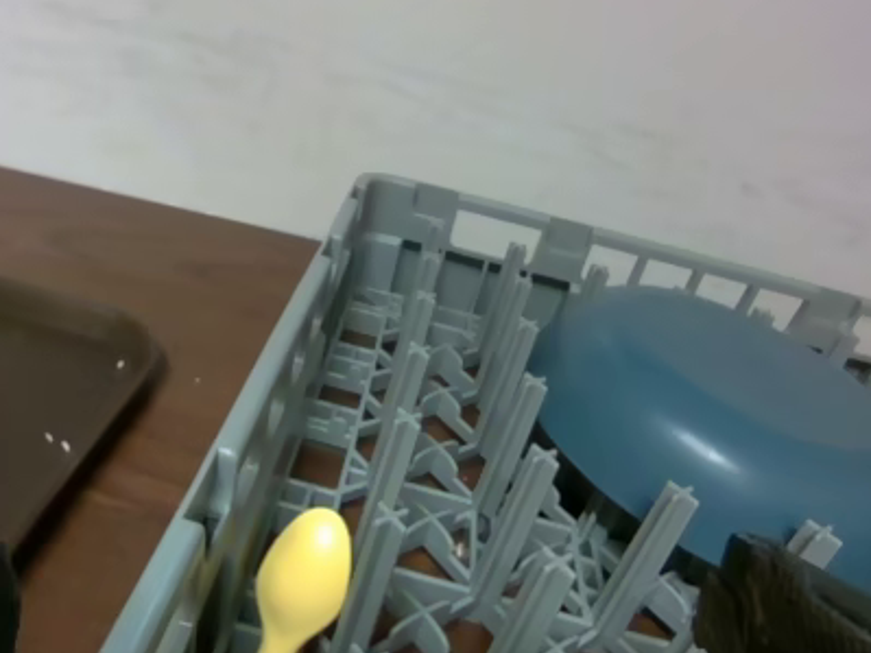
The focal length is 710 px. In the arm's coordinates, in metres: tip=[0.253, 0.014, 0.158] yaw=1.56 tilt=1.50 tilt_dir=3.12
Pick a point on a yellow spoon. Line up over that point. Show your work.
Yellow spoon: at (302, 579)
Spot straight below the gripper: below the image
Gap right in the image ≈ 0.004 m
Gap up in the image ≈ 0.115 m
Image right, in the arm's axes = (cos(yaw), sin(yaw)) = (cos(1.56), sin(1.56)) = (0.011, 1.000)
Image up, in the arm's axes = (-sin(yaw), cos(yaw)) = (-1.000, 0.011)
Move = gap right · image right + gap up · image up = 0.004 · (0.011, 1.000) + 0.115 · (-1.000, 0.011) = (-0.115, 0.005) m
Goal = tip + move = (0.253, 0.014) + (-0.115, 0.005) = (0.138, 0.019) m
Length of the move = √((-0.115)² + 0.005²) = 0.115 m
Lined up already (within 0.02 m)? 0.115 ≥ 0.02, so no
